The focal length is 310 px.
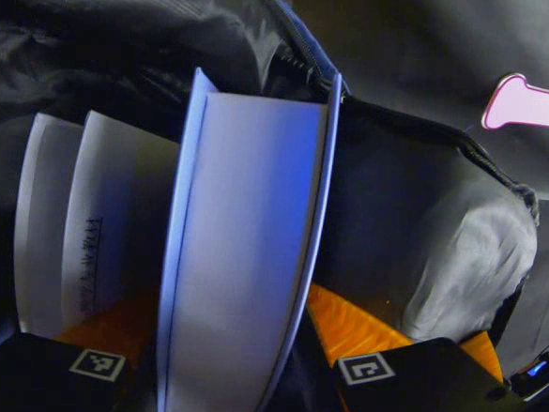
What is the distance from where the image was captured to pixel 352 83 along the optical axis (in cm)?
50.6

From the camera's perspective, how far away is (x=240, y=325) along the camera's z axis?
0.257ft

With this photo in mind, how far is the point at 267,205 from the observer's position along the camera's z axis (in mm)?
77

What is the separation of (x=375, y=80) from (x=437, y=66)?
0.129 metres

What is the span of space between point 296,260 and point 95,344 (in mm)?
68

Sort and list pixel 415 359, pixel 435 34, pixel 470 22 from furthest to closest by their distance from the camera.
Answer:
pixel 435 34 → pixel 470 22 → pixel 415 359

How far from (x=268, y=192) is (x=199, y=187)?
18mm

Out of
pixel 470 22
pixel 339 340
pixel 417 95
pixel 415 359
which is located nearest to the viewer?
pixel 415 359

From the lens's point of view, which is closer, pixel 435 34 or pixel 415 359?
pixel 415 359

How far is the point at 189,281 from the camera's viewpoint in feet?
0.255

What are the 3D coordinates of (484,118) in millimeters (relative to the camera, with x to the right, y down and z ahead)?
(403, -161, 435)

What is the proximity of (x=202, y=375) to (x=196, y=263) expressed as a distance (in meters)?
0.045

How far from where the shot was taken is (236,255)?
0.078 metres

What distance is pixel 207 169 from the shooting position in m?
0.077

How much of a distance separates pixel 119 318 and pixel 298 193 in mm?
80

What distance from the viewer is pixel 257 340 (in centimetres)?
7.9

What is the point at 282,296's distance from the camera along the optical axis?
78 mm

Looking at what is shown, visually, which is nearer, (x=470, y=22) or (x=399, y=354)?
(x=399, y=354)

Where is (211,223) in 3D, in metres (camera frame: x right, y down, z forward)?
(-0.016, 0.006, 0.077)

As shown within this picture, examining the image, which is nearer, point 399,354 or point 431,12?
point 399,354

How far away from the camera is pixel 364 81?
484 millimetres

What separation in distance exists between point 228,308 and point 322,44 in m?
0.491

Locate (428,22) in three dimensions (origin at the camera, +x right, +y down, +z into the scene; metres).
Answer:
(0.218, -0.259, 0.285)
